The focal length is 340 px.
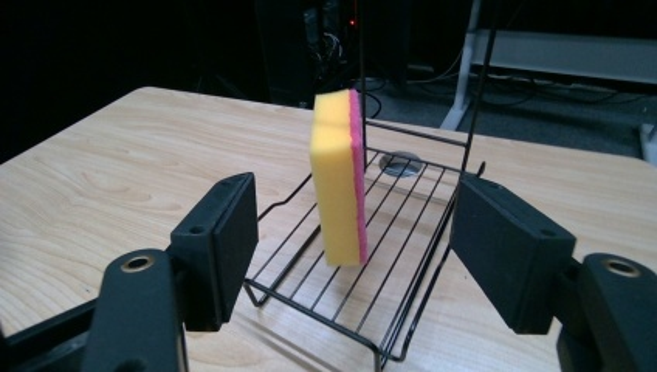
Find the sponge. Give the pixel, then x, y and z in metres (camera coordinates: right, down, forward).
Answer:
(337, 177), at (0.005, -0.005, 0.196)

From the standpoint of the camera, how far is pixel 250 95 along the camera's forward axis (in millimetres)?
1525

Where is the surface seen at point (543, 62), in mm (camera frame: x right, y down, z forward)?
(846, -484, 1315)

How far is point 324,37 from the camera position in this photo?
5.628 feet

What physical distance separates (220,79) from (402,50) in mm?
802

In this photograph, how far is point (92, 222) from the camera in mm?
380

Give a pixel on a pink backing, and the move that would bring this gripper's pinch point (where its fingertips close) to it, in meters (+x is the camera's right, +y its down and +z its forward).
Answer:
(357,177), offset (0.008, -0.011, 0.084)

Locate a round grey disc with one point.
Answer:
[402, 163]

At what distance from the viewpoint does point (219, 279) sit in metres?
0.073

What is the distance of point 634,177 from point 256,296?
384 millimetres

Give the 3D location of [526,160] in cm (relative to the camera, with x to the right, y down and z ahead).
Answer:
(22.0, -2.8, 37.2)

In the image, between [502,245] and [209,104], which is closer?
[502,245]

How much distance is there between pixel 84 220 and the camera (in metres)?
0.383

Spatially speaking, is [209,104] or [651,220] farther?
[209,104]

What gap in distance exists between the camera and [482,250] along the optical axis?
8.6 cm

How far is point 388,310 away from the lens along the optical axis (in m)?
0.260

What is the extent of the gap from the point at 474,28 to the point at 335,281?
4.416ft

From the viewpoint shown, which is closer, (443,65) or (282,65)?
(282,65)

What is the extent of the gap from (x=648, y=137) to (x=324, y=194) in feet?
5.293

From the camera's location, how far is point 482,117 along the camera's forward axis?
1.554 meters
